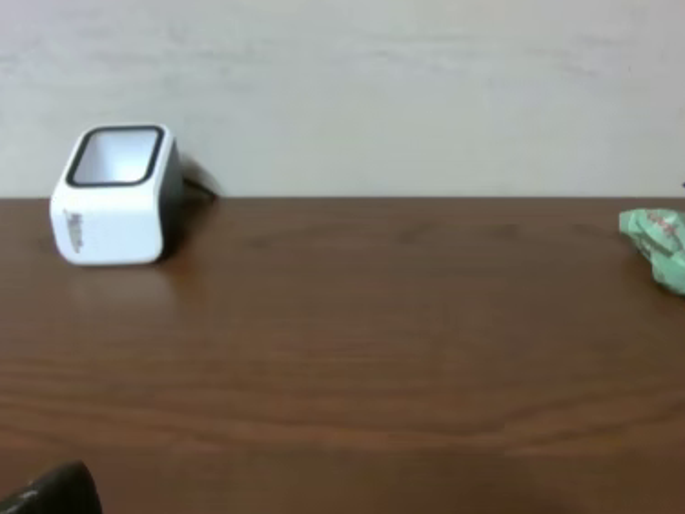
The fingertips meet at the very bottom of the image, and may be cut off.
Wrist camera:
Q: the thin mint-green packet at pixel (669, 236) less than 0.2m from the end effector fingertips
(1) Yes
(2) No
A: 2
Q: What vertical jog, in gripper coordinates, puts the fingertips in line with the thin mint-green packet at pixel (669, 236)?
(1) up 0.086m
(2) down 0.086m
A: 2
